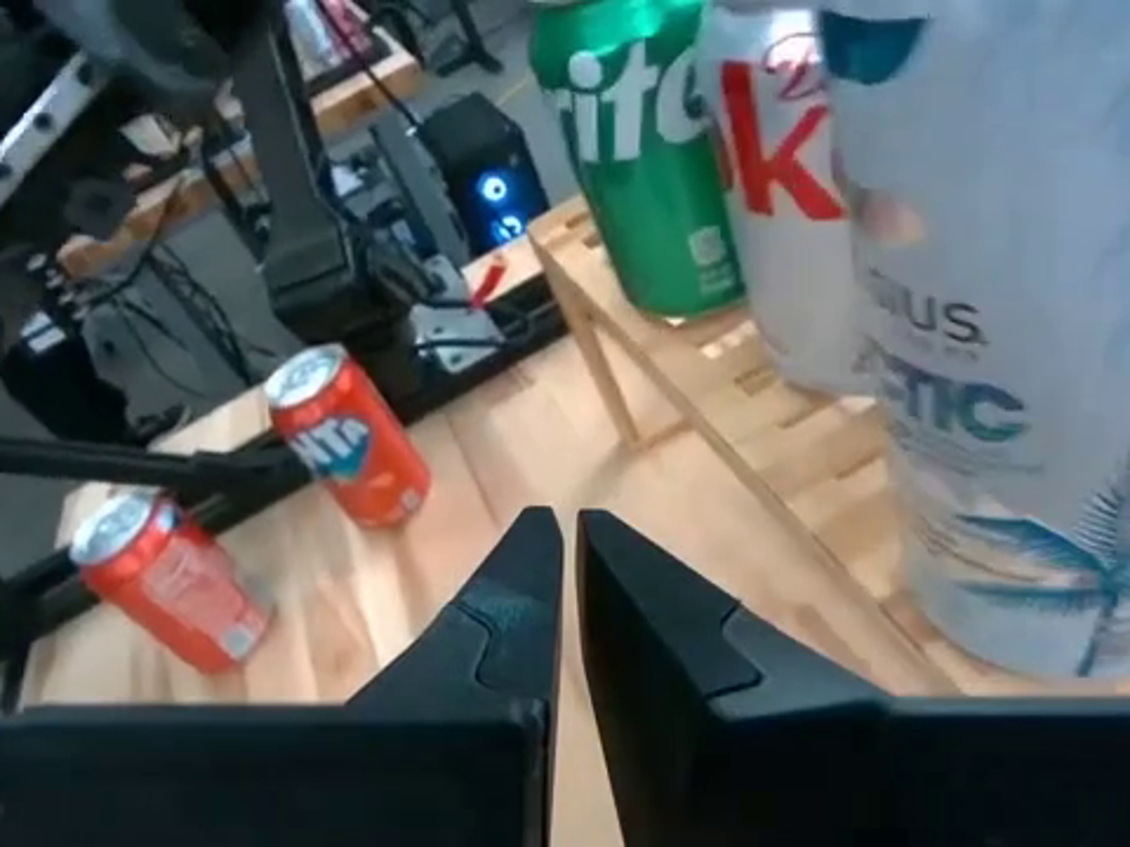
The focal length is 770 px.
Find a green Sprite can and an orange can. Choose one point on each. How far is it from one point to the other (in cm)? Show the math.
Green Sprite can: pixel (610, 45), depth ~ 22.0 cm
Orange can: pixel (337, 424), depth ~ 46.6 cm
Gap in the image plane ~ 17.4 cm
Depth gap = 46.6 - 22.0 = 24.6 cm
Straight-line distance = sqrt(gap in the image plane**2 + depth gap**2) = sqrt(17.4**2 + 24.6**2) = 30.1 cm
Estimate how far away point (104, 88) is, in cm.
24.1
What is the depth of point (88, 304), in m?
1.526
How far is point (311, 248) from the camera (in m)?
0.513
